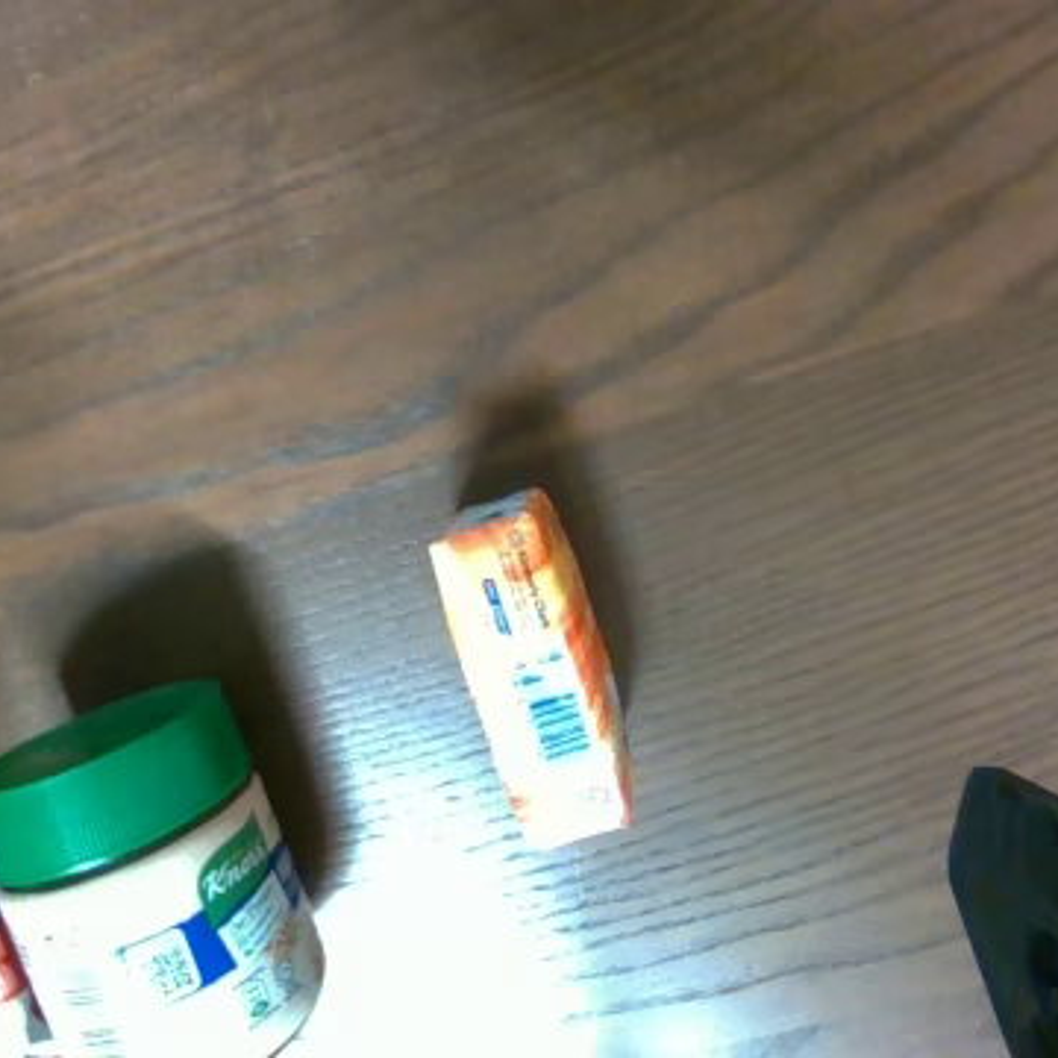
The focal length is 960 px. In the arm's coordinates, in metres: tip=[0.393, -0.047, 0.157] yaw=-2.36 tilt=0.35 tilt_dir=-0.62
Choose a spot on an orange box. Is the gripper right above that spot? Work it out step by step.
Orange box: at (536, 671)
Spot straight below the gripper: (480, 645)
Gap right in the picture ~ 0.012 m
Gap up in the picture ~ -0.005 m
Picture right, in the arm's axes = (cos(yaw), sin(yaw)) = (cos(-2.36), sin(-2.36)) = (-0.710, -0.704)
Picture up, in the arm's axes = (-sin(yaw), cos(yaw)) = (0.704, -0.710)
Move = gap right * picture right + gap up * picture up = 0.012 * (-0.710, -0.704) + (-0.005) * (0.704, -0.710) = (-0.012, -0.005) m
Goal = tip + move = (0.393, -0.047) + (-0.012, -0.005) = (0.381, -0.052) m
Distance to move = sqrt((-0.012)**2 + (-0.005)**2) = 0.013 m
Lined up (within 0.02 m)? 0.013 < 0.02, so yes
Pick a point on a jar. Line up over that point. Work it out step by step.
Jar: at (151, 897)
Spot straight below the gripper: (480, 645)
Gap right in the picture ~ -0.071 m
Gap up in the picture ~ -0.056 m
Picture right, in the arm's axes = (cos(yaw), sin(yaw)) = (cos(-2.36), sin(-2.36)) = (-0.710, -0.704)
Picture up, in the arm's axes = (-sin(yaw), cos(yaw)) = (0.704, -0.710)
Move = gap right * picture right + gap up * picture up = -0.071 * (-0.710, -0.704) + (-0.056) * (0.704, -0.710) = (0.011, 0.090) m
Goal = tip + move = (0.393, -0.047) + (0.011, 0.090) = (0.404, 0.043) m
Distance to move = sqrt(0.011**2 + 0.090**2) = 0.091 m
Lined up already (within 0.02 m)? 0.091 >= 0.02, so no
